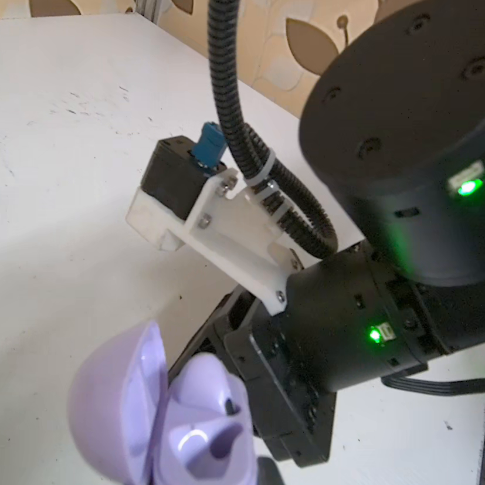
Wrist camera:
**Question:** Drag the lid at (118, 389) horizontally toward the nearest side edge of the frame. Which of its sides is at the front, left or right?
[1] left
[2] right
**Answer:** 1

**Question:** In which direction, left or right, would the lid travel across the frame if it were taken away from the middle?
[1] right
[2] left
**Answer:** 2

